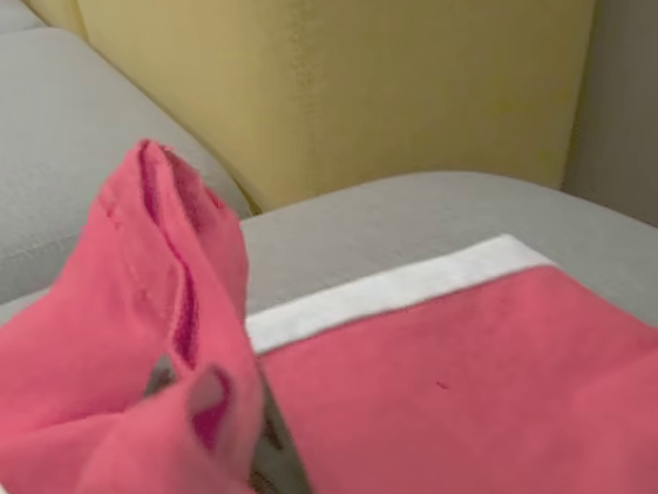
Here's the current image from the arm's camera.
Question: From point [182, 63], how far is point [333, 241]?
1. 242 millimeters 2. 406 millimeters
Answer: 2.

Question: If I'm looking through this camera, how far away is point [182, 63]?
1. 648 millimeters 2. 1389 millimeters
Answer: 1.

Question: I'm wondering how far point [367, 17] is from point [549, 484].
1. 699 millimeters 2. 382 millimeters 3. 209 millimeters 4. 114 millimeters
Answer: 2.

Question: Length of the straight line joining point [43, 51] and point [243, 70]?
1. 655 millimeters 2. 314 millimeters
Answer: 1.

